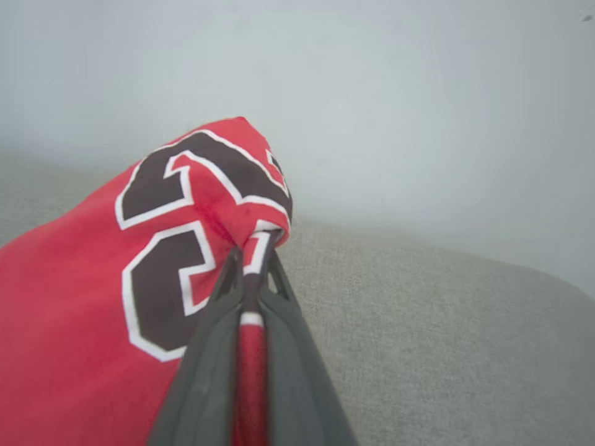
Depth-wise, how much farther is the spot at (355, 107) than the spot at (338, 309)? Tell me briefly. Answer: 13.4 centimetres, approximately.
I'm trying to tell which is farther from the camera, the spot at (473, 274) or the spot at (200, 88). Tell me briefly. Answer: The spot at (200, 88), by depth.
Has the spot at (320, 48) got more than 10 centimetres of space between it and the camera? Return a boolean. Answer: True
I'd like the distance from the camera to the spot at (487, 364). Answer in a sentence. Answer: It's 21.5 centimetres away.
Kindly provide the distance between the spot at (355, 107) and the spot at (487, 364). Tell me briefly. Answer: Estimated: 27.7 centimetres.
From where this photo was taken, how far away is the spot at (494, 28)? Answer in a sentence. Answer: That's 30.8 centimetres.
